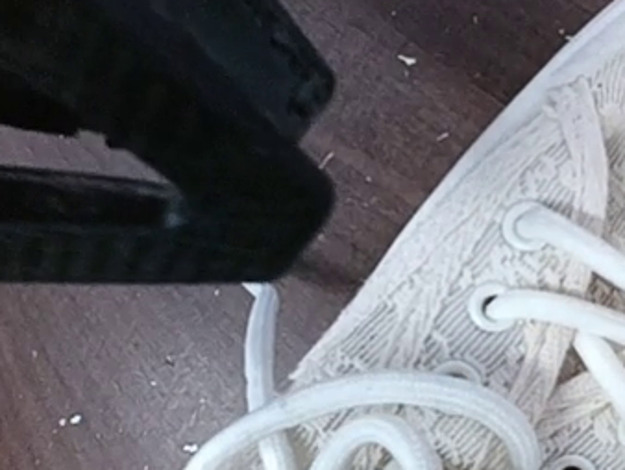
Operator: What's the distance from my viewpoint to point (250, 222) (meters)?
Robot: 0.063 meters.
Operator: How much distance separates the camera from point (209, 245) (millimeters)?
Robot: 65 millimeters.
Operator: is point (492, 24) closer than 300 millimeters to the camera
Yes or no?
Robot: Yes.
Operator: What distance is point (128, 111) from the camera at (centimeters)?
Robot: 5.1 centimeters.
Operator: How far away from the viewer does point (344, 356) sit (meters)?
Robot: 0.110 meters.
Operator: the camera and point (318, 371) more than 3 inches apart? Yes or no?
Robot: Yes.
